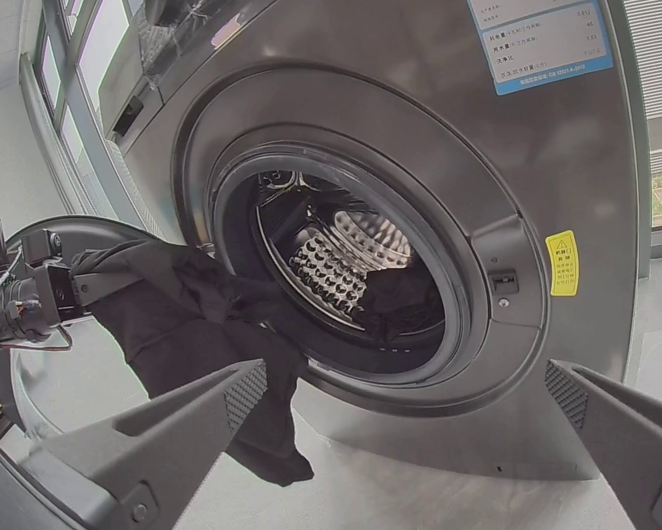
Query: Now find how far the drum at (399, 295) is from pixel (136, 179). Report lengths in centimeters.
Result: 43.8 cm
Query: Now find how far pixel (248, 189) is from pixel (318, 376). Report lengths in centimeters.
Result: 30.1 cm
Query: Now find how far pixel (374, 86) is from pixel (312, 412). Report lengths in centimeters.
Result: 61.3 cm
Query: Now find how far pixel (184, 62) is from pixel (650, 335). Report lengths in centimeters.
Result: 92.2 cm
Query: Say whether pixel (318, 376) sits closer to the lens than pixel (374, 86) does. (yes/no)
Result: No
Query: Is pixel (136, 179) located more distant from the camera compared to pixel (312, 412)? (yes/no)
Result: No
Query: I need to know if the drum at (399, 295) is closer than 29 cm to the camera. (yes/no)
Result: No
